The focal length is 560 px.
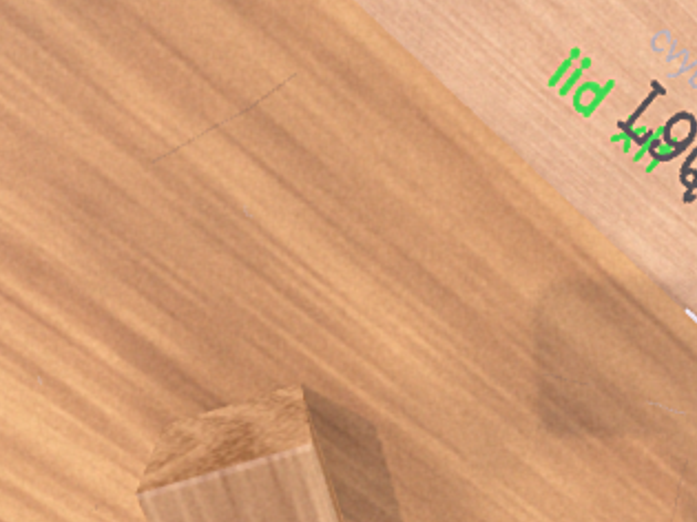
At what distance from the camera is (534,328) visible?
181 millimetres

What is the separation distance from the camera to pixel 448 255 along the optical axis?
0.17m

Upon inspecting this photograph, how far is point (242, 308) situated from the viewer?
0.547 feet

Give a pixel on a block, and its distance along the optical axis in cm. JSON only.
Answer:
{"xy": [246, 512], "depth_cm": 12.6}

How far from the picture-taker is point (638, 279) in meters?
0.18

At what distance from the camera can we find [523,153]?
0.18m

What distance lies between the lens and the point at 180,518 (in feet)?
0.41

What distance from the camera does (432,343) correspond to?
0.18m

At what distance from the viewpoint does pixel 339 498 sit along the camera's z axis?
0.18 metres
